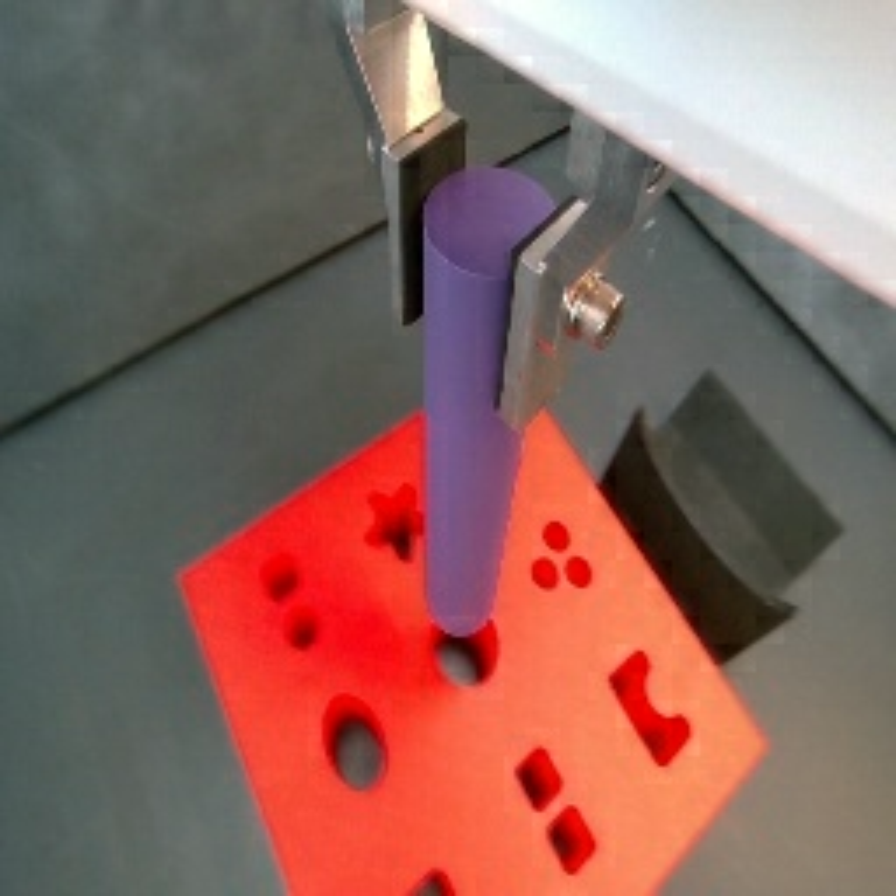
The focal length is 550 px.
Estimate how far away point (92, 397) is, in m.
0.390
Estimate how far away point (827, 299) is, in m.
0.444
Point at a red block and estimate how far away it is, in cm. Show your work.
Location: (600, 740)
Endpoints: (270, 827), (652, 574)
Size in pixels = sqrt((652 - 270)^2 + (827 - 574)^2) = 458 px
Real size ≈ 22.7 cm
Depth = focal length * real size / size in pixels = 550 * 22.7 / 458 = 27.3 cm
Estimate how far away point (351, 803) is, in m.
0.260
